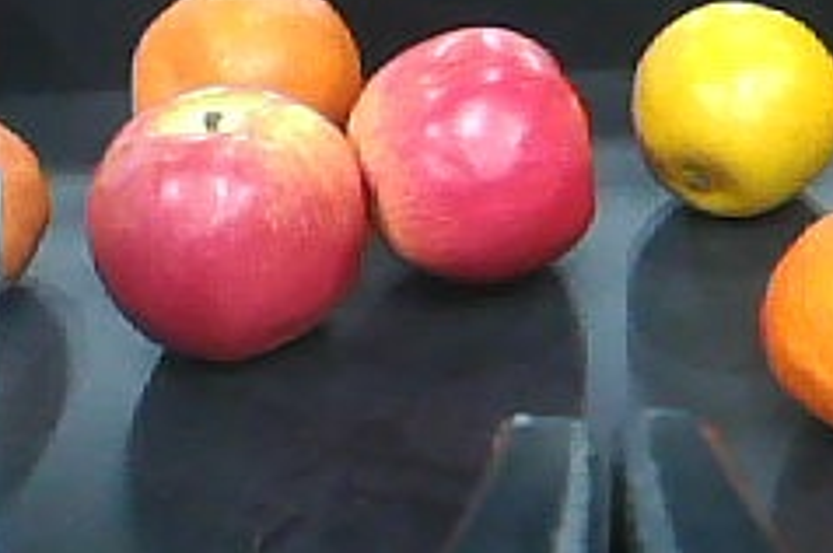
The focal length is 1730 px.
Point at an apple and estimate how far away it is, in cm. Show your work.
Location: (229, 229)
Endpoints: (89, 224), (369, 224)
Apparent size = 369 - 89 = 280 px
Real size: about 9.4 cm
Distance = focal length * real size / apparent size = 1730 * 9.4 / 280 = 58.1 cm
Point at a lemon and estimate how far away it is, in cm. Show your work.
Location: (733, 96)
Endpoints: (661, 182), (809, 33)
Apparent size = sqrt((809 - 661)^2 + (182 - 33)^2) = 210 px
Real size: about 8.1 cm
Distance = focal length * real size / apparent size = 1730 * 8.1 / 210 = 66.7 cm
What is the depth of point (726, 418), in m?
0.57
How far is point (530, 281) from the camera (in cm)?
65.1
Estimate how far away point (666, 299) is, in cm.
63.6
